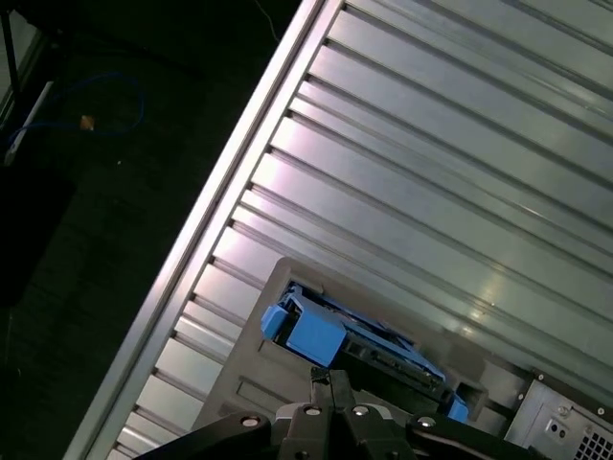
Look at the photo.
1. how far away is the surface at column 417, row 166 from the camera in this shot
361 millimeters
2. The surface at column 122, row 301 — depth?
1141 millimeters
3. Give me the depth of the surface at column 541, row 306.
357 millimeters
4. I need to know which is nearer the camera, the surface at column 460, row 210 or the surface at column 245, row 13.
The surface at column 460, row 210
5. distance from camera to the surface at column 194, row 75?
1166 millimeters
